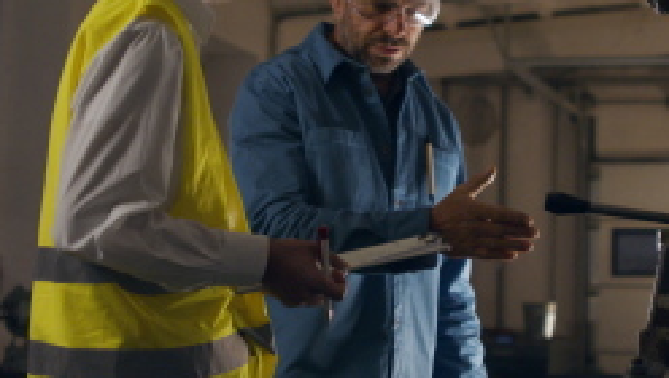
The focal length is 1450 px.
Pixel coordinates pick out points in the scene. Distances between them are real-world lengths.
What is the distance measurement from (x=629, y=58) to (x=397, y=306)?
6.94m

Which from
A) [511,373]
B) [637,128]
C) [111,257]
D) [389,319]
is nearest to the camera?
[111,257]

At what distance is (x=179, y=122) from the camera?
1.43 meters

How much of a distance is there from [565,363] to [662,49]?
2.12 m

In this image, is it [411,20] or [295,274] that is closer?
[295,274]

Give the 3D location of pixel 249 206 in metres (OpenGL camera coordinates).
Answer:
(-0.11, -0.02, -1.98)

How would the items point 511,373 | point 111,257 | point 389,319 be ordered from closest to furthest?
point 111,257, point 389,319, point 511,373

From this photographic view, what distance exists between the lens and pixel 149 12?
145 centimetres

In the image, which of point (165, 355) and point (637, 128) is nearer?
point (165, 355)

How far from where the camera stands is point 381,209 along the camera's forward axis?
2.07 metres

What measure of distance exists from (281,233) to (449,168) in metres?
0.42

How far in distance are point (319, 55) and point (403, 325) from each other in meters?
0.41

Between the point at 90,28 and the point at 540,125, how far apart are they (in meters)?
9.13

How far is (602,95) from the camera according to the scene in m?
10.5

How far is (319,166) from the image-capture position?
2025 mm

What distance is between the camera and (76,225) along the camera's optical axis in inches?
54.3

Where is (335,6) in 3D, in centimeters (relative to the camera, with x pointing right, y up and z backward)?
(0, 28, -220)

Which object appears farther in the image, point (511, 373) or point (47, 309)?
point (511, 373)

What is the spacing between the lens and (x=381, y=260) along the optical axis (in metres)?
1.66

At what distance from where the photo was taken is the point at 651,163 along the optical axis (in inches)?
404

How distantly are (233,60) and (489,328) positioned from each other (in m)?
3.19

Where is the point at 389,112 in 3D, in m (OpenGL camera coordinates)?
(0.08, 0.12, -2.19)

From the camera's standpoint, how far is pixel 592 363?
10180 mm
